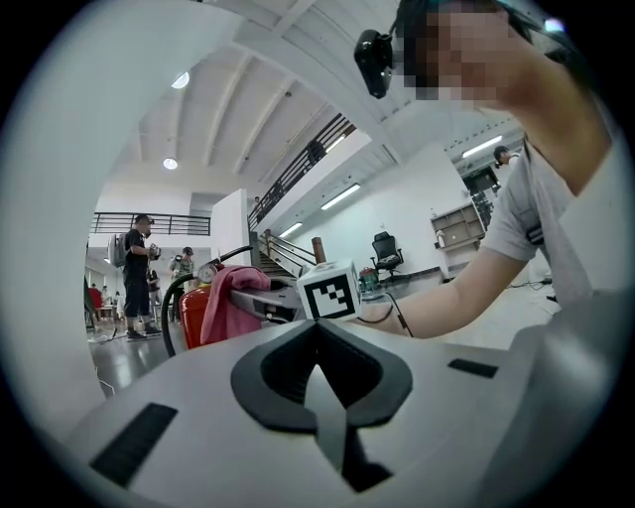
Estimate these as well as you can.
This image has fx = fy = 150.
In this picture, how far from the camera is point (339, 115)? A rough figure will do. Approx. 2.8 m
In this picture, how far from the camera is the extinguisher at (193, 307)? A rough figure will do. Approx. 0.2 m
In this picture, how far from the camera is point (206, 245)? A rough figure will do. Approx. 5.5 m
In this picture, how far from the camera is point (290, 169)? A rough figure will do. Approx. 4.5 m
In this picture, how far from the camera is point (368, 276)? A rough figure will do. Approx. 3.2 m
